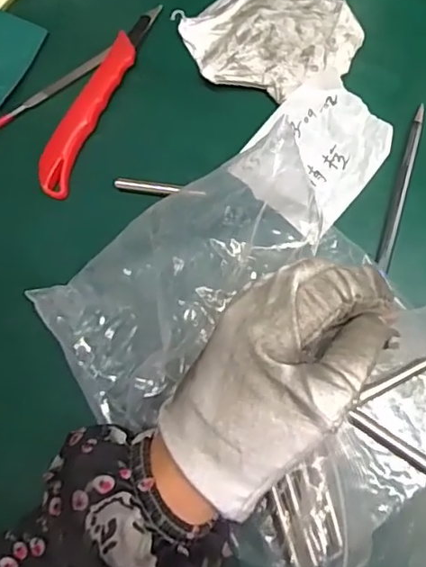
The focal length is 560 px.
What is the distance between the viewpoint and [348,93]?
13.49 inches

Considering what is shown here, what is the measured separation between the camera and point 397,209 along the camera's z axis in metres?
0.330

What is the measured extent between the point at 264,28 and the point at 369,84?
82 mm

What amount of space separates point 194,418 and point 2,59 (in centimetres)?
29.3

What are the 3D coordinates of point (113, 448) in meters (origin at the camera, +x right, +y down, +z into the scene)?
(-0.041, 0.070, 0.282)

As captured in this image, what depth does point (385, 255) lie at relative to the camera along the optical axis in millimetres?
323

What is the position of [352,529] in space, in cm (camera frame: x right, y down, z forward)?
(7.2, 11.8, 29.5)

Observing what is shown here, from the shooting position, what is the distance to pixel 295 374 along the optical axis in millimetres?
232

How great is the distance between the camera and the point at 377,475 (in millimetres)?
302

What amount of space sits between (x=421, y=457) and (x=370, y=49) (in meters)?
0.258

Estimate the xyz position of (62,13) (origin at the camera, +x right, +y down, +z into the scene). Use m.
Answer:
(-0.110, -0.202, 0.410)

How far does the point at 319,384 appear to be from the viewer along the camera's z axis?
234 millimetres

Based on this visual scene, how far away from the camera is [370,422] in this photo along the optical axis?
0.304 metres

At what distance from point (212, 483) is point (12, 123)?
270mm

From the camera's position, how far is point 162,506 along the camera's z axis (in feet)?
0.849

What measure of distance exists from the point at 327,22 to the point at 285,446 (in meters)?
0.275

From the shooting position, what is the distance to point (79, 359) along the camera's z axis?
1.115ft

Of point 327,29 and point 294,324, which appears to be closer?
point 294,324

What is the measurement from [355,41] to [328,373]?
9.22 inches
